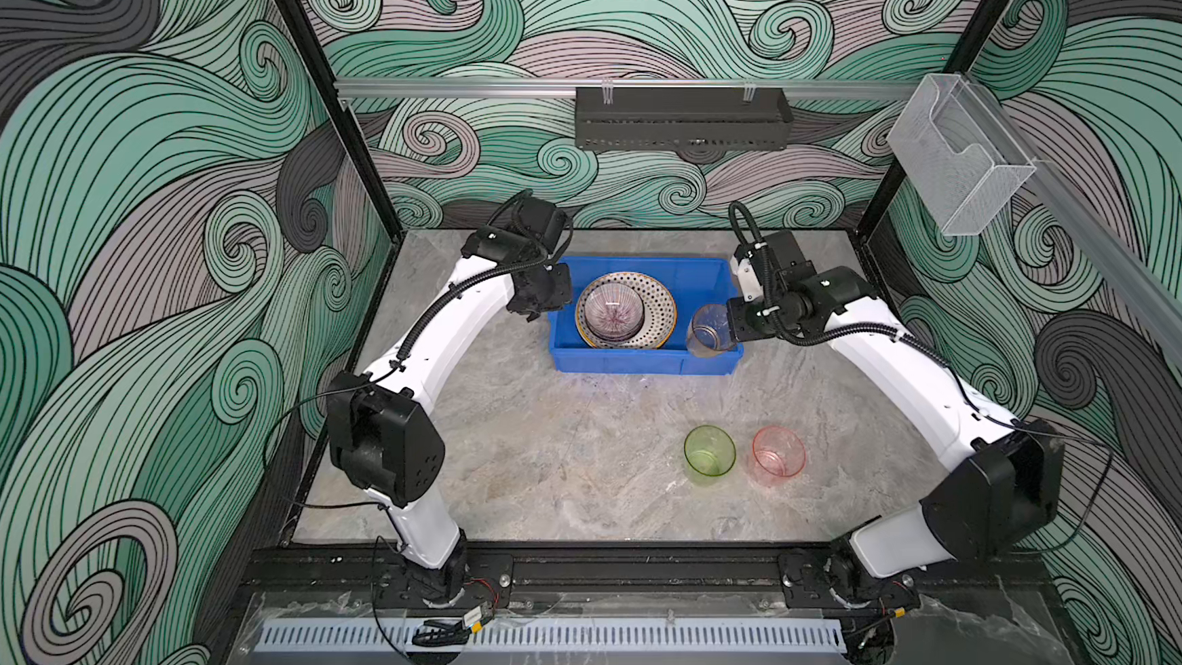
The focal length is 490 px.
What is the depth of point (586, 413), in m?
0.93
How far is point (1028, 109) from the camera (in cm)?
79.5
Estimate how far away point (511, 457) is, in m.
0.88
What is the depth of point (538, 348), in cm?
101.8
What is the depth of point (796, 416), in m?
0.93
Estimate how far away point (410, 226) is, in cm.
126.4
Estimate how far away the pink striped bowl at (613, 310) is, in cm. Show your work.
True size ≈ 11.3 cm
Endpoints: (593, 331), (633, 290)
Size in the image = sqrt((633 - 593)^2 + (331 - 290)^2) = 57 px
Depth = focal length * true size / size in the image = 490 * 11.3 / 57 = 97.1 cm
